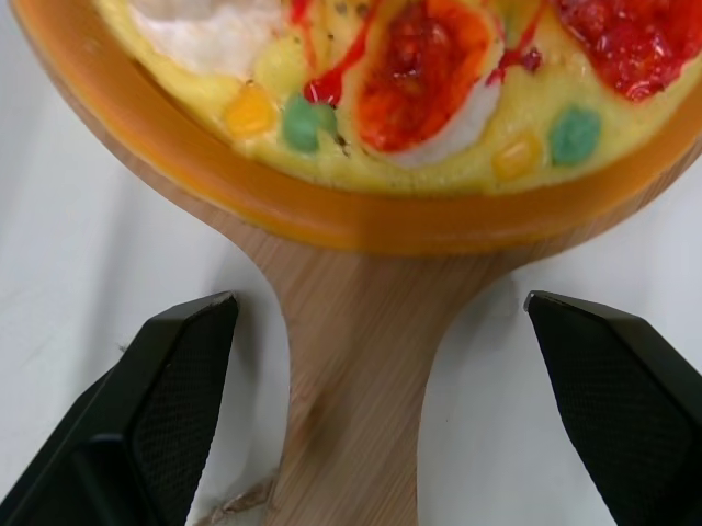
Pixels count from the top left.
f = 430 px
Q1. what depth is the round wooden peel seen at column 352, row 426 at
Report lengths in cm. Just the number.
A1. 9.6

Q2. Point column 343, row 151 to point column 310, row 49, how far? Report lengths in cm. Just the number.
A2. 2.0

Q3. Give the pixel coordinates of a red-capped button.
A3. Can't see any red-capped button

